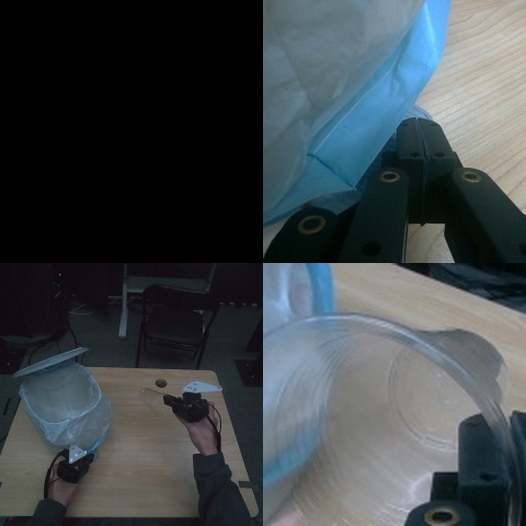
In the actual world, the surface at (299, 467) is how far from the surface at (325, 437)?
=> Approx. 16 millimeters
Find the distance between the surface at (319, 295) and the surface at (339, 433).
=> Approx. 153 millimeters
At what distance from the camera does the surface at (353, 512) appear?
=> Approx. 177 millimeters
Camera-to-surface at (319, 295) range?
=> Approx. 308 millimeters
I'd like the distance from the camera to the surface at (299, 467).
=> Approx. 178 millimeters
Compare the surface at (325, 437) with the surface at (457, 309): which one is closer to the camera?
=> The surface at (325, 437)
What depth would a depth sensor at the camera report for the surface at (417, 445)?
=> Approx. 181 millimeters
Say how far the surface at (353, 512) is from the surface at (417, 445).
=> Approx. 38 millimeters
